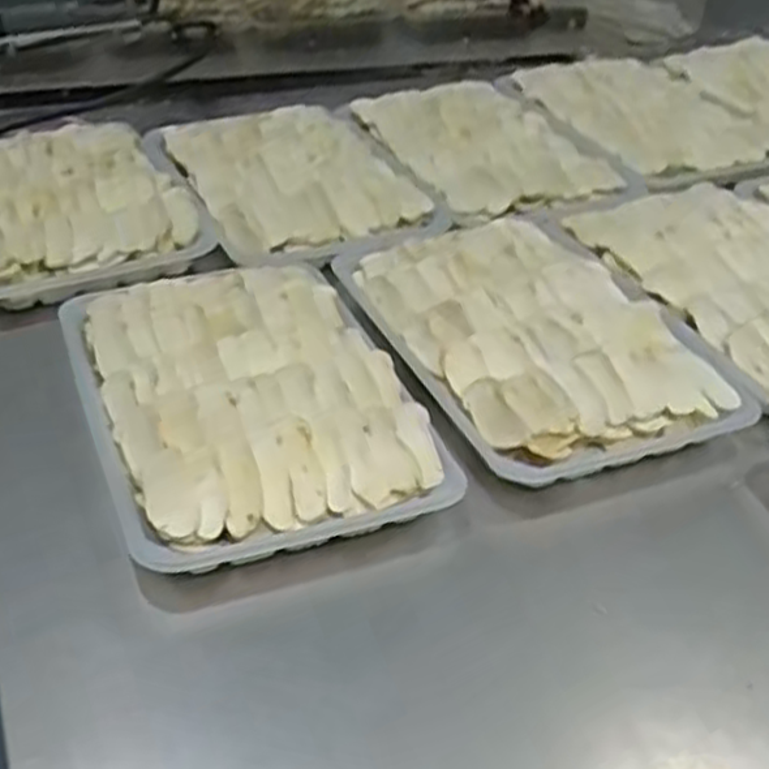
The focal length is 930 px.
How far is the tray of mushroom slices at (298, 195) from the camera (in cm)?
70.5
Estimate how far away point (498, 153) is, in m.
0.737
